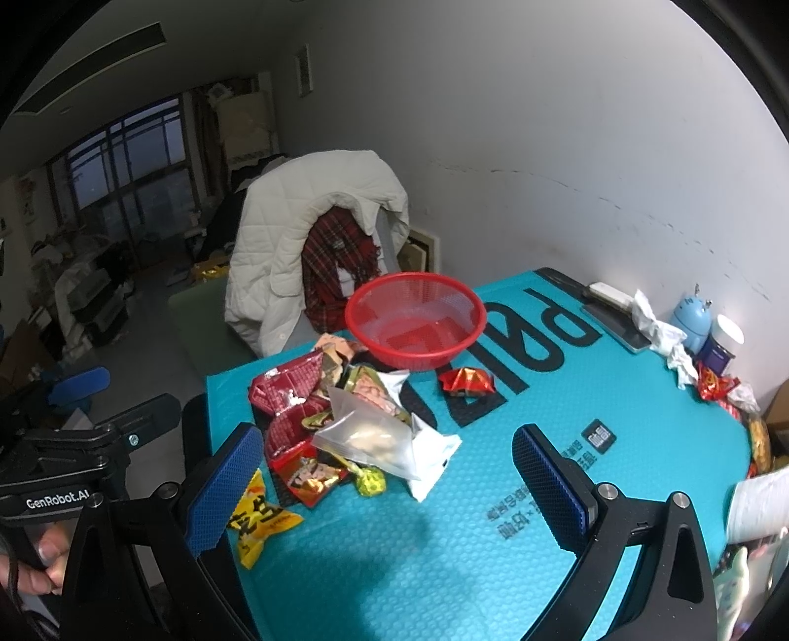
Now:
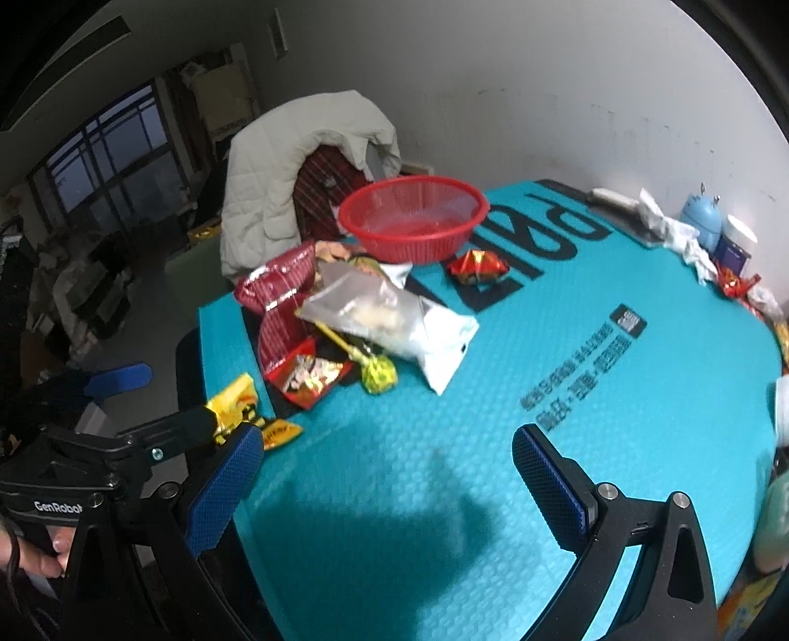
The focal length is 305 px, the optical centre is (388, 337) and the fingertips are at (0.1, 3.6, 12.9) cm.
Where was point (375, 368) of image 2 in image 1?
[368, 479]
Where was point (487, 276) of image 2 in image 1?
[475, 393]
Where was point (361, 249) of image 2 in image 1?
[363, 348]
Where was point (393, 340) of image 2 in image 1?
[384, 462]
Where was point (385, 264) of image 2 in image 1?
[384, 373]
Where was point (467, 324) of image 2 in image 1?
[451, 442]
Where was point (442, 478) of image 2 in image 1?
[414, 570]
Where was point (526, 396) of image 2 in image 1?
[492, 509]
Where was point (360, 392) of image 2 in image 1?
[353, 493]
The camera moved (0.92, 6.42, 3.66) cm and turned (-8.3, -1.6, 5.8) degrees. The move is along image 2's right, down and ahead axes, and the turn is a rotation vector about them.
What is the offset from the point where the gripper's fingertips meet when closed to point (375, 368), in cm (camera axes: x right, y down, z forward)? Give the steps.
Same point in image 1: (368, 479)
Lens distortion: too large to triangulate
Estimated depth ≈ 22.1 cm
Right of the camera = (x - centre x) · depth / focal length = (375 - 388) · 22.1 / 305 = -0.9 cm
Down from the camera = (y - centre y) · depth / focal length = (368 - 337) · 22.1 / 305 = 2.2 cm
Offset = (right, down, depth) - fingertips = (-0.9, 2.2, 22.1) - (0.1, 3.6, 12.9) = (-1.0, -1.4, 9.2) cm
Would closing now pinch that exact spot? no
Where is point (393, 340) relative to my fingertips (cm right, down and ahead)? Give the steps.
Same point in image 1: (384, 462)
Lens distortion: too large to triangulate
Estimated depth ≈ 20.2 cm
Right of the camera = (x - centre x) · depth / focal length = (393 - 388) · 20.2 / 305 = 0.3 cm
Down from the camera = (y - centre y) · depth / focal length = (340 - 337) · 20.2 / 305 = 0.2 cm
Offset = (right, down, depth) - fingertips = (0.3, 0.2, 20.2) - (0.1, 3.6, 12.9) = (0.2, -3.4, 7.3) cm
Would closing now pinch that exact spot? no
